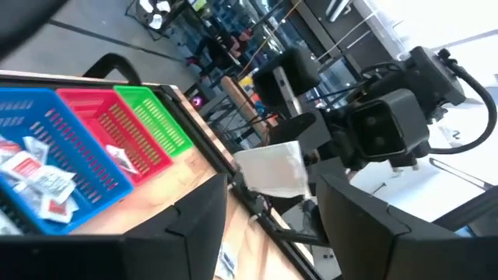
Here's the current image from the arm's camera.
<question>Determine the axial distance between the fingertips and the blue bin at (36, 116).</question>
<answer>around 18.6 cm</answer>
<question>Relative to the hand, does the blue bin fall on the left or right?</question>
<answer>left</answer>
